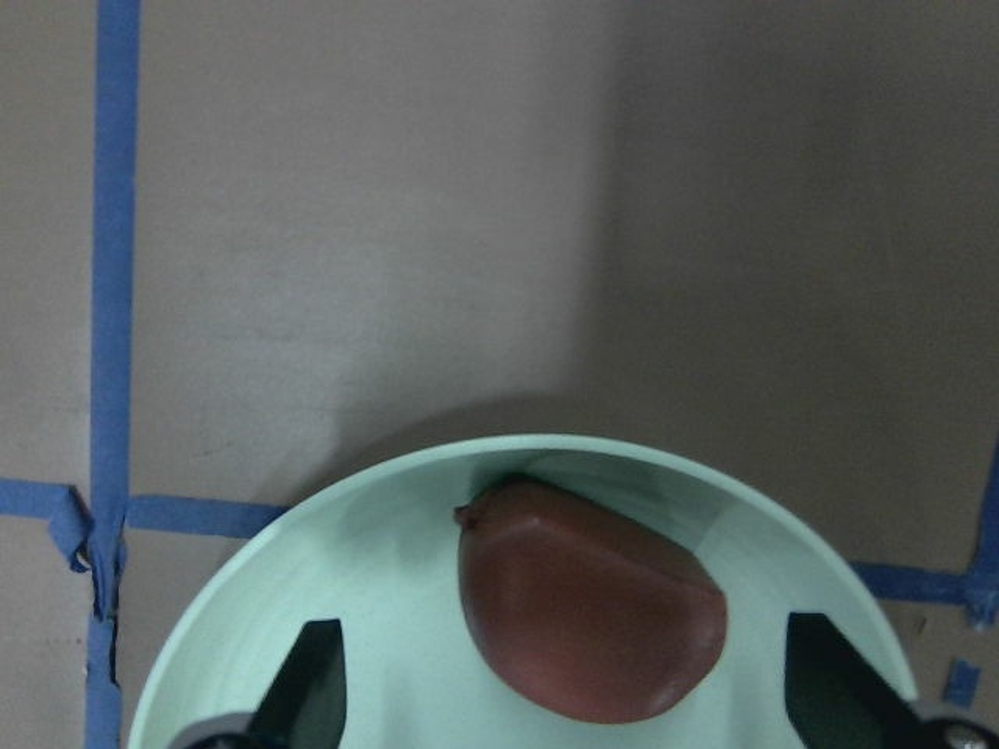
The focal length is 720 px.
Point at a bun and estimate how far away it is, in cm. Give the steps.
Location: (592, 623)
Opposite edges: (459, 553), (711, 670)
Size in the image = sqrt((711 - 459)^2 + (670 - 553)^2) = 278 px
Real size: about 6.1 cm
Depth = focal length * real size / size in the image = 720 * 6.1 / 278 = 15.8 cm
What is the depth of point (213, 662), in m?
0.18
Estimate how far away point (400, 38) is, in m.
0.17
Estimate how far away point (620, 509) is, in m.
0.18
